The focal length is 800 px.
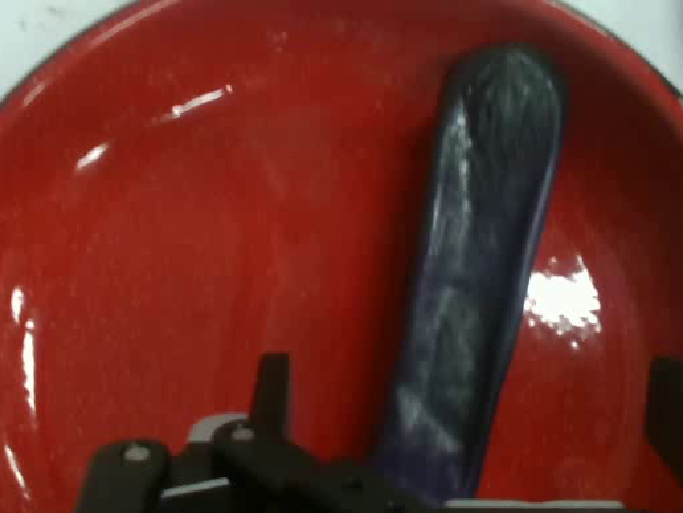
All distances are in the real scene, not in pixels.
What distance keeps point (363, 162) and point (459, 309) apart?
3.02 inches

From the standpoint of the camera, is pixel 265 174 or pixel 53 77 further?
pixel 265 174

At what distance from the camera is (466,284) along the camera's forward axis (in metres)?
0.214

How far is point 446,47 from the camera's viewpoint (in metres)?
0.263

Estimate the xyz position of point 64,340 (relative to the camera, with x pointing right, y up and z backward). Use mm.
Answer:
(-88, -26, -255)

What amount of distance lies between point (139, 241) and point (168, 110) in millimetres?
46

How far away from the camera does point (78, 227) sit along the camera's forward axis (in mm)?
262

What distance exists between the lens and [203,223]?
26.7 centimetres

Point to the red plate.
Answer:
[172,286]

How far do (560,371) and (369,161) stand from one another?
0.091 metres

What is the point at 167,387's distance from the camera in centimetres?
25.0

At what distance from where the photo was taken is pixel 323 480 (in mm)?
113

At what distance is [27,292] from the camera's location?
0.254 m

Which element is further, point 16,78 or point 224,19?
point 16,78

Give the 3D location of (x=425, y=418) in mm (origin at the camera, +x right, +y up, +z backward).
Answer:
(22, -42, -211)

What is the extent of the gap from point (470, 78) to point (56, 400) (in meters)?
0.159

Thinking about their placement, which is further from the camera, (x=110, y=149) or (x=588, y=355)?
(x=110, y=149)

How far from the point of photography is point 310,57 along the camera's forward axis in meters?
0.274

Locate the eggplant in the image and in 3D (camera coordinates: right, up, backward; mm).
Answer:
(483, 247), at (38, 3, -217)
